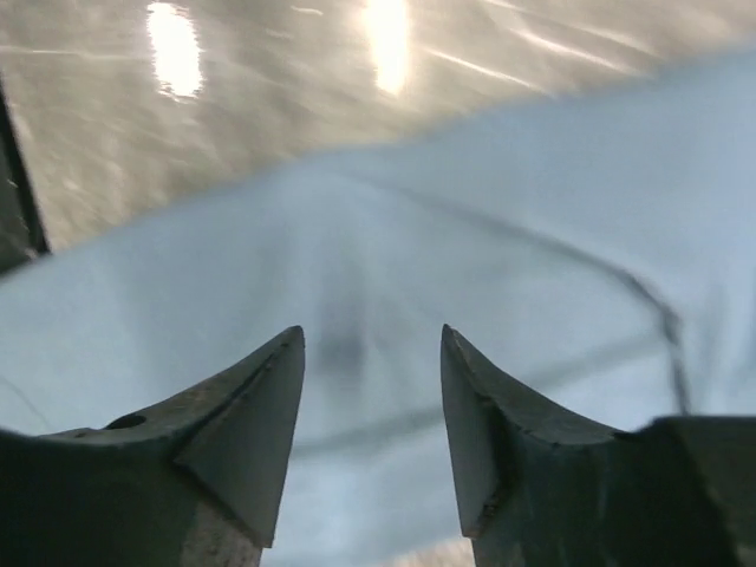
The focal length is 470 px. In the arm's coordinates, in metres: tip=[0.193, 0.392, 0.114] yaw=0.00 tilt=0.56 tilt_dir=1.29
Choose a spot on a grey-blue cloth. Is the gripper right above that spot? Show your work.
Grey-blue cloth: pixel (579, 230)
Spot straight below the gripper: (346, 252)
Error right in the picture ≈ 0.130 m
Error up in the picture ≈ 0.007 m
Picture right, in the arm's axes = (cos(yaw), sin(yaw)) = (cos(0.00), sin(0.00)) = (1.000, 0.000)
Picture up, in the arm's axes = (-sin(yaw), cos(yaw)) = (0.000, 1.000)
Move = error right * picture right + error up * picture up = 0.130 * (1.000, 0.000) + 0.007 * (0.000, 1.000) = (0.130, 0.007) m
Goal = tip + move = (0.193, 0.392) + (0.130, 0.007) = (0.323, 0.399) m
Distance to move = sqrt(0.130^2 + 0.007^2) = 0.130 m
Lined up (within 0.02 m)? 0.130 >= 0.02, so no
